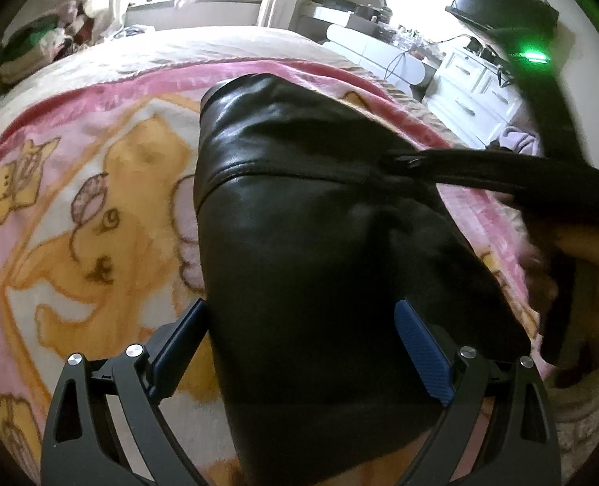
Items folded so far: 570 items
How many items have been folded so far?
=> 570 items
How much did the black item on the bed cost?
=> Can't tell from the photo
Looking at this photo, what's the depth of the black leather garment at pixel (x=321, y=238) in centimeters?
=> 11.6 cm
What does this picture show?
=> A black, leather-like item lies on a bed with a pink and orange cartoon-patterned blanket, with gripper jaws in front and a hand holding a black device with a green light at the right.
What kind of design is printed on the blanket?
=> Cartoon animals
